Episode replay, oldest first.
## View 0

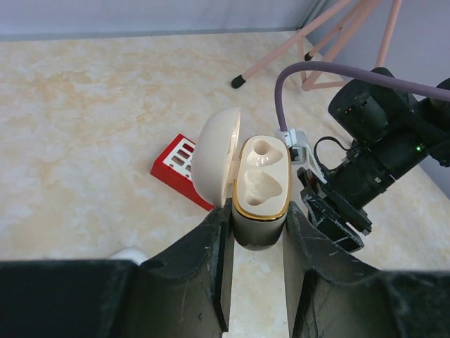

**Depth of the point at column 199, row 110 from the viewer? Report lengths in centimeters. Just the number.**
52.8

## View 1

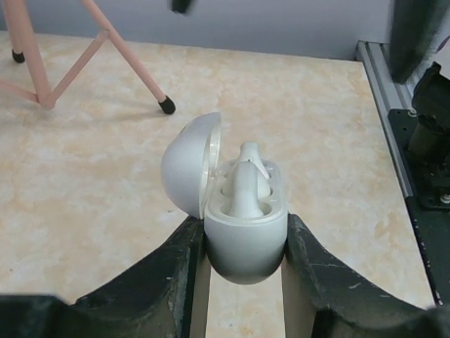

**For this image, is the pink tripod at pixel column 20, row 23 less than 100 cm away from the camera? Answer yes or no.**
Yes

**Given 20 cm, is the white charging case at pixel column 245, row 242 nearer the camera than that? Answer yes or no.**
Yes

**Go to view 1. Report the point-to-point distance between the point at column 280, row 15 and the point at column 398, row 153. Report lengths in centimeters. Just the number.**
35.5

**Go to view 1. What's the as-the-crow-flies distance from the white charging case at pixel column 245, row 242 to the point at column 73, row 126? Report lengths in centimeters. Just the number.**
55.2

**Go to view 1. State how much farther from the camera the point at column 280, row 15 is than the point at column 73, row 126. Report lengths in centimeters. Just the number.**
17.4

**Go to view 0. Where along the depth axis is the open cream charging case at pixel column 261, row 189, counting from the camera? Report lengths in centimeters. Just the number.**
11.6

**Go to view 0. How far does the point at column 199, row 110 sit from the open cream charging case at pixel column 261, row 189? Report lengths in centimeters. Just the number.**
43.0

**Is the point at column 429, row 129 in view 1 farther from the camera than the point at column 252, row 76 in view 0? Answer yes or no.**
No

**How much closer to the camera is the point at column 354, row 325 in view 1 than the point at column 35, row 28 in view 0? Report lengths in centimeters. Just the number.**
42.7

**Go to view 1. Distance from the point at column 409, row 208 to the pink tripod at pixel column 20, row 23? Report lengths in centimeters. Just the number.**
53.4

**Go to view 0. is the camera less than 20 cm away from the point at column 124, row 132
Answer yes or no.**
No

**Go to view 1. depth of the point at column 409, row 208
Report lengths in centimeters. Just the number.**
53.9

